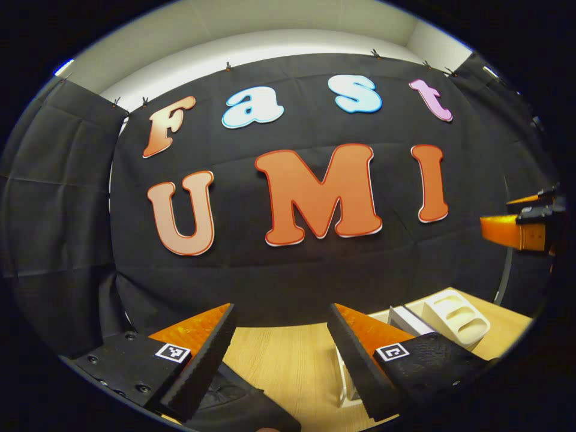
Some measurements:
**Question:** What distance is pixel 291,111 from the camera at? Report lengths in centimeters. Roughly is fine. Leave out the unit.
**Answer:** 57

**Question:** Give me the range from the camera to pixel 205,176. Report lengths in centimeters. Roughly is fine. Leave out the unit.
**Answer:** 60

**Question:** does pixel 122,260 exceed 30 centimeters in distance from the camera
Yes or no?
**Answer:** Yes

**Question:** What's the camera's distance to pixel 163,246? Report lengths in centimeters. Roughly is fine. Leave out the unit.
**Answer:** 64

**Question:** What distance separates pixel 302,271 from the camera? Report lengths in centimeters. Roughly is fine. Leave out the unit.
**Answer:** 62

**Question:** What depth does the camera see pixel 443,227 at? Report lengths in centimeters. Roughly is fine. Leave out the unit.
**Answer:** 56

